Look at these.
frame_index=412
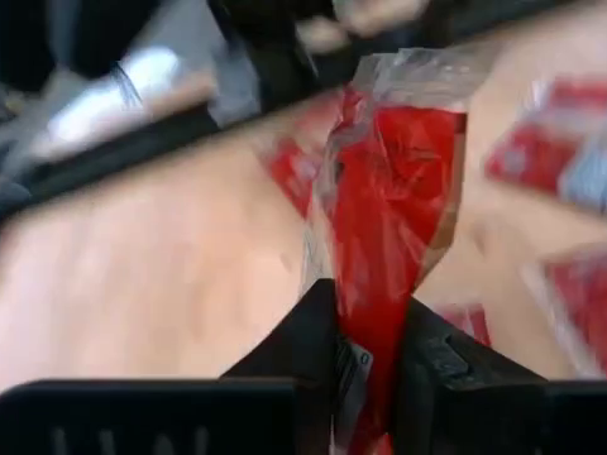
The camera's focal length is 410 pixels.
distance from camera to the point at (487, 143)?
~30.0 cm.
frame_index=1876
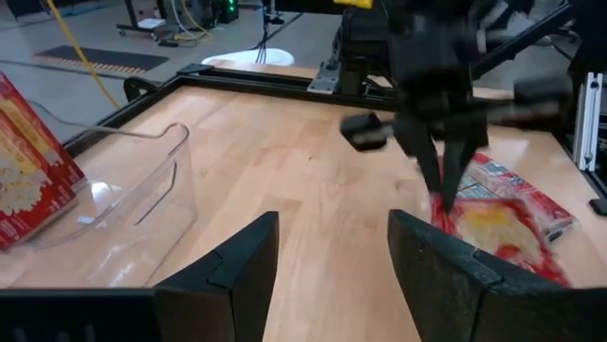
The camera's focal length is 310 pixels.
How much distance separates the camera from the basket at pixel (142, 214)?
~25.9 cm.
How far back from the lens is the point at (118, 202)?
~22.6 cm.
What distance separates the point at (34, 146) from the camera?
~33.8 cm.
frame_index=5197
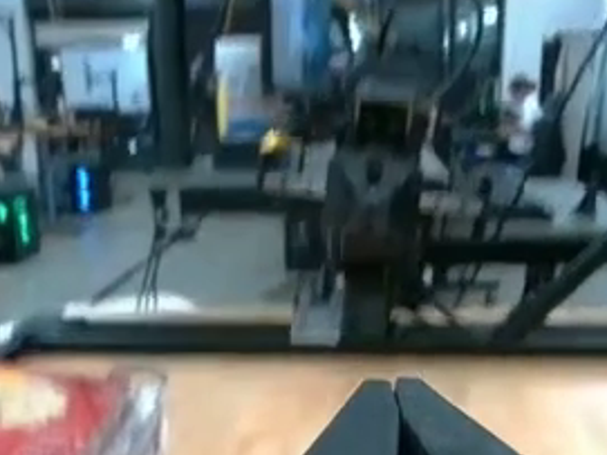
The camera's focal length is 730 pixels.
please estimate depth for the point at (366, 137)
~59.0 cm.
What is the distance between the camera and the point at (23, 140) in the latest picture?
~519.8 cm.
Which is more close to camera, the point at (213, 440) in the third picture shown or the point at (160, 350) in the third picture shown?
The point at (213, 440) in the third picture shown.
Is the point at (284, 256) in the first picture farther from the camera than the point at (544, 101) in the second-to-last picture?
Yes.
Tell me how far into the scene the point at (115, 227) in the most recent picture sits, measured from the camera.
~562.0 cm.
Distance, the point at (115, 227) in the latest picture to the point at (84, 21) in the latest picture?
~147.8 cm.
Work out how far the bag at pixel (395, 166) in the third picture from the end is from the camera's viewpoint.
~8.6 cm.
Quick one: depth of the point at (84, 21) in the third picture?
~524.8 cm.
